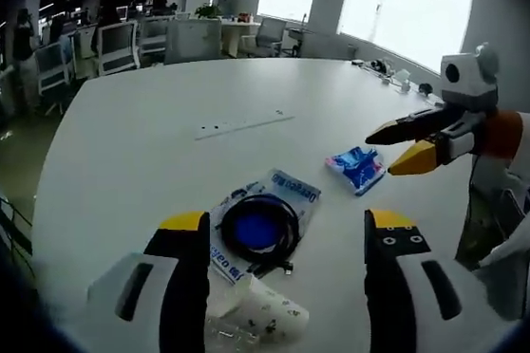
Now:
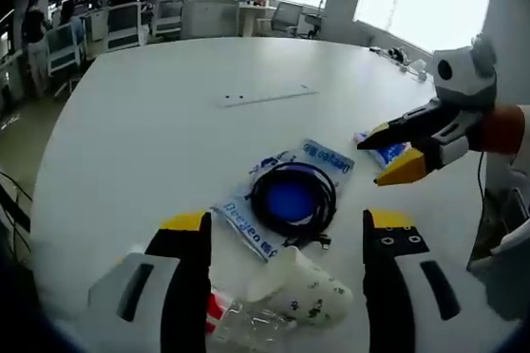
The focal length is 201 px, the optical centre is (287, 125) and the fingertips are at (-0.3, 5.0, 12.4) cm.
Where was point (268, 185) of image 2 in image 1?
[236, 216]
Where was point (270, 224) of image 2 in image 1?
[237, 251]
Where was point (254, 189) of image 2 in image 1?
[223, 219]
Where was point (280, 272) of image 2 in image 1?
[238, 296]
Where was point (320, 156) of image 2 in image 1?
[288, 186]
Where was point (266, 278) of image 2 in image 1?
[232, 298]
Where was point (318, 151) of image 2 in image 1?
[286, 181]
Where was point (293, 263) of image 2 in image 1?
[248, 289]
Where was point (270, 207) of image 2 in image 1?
[238, 236]
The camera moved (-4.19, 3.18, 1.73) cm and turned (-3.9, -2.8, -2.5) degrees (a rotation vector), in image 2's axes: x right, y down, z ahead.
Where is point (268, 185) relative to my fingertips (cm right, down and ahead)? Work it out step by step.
Match in image 1: (236, 216)
Lens distortion: too large to triangulate
Estimated depth ≈ 26.6 cm
Right of the camera ≈ -2.6 cm
Down from the camera ≈ 8.2 cm
Offset = (right, down, depth) - fingertips = (-2.6, 8.2, 26.6) - (-0.3, 5.0, 12.4) = (-2.3, 3.2, 14.2) cm
Between the fingers? no
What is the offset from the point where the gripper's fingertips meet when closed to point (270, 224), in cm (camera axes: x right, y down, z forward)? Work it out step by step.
Match in image 1: (237, 251)
Lens distortion: too large to triangulate
Estimated depth ≈ 22.0 cm
Right of the camera ≈ -2.0 cm
Down from the camera ≈ 11.9 cm
Offset = (right, down, depth) - fingertips = (-2.0, 11.9, 22.0) - (-0.3, 5.0, 12.4) = (-1.7, 6.9, 9.6) cm
Between the fingers? no
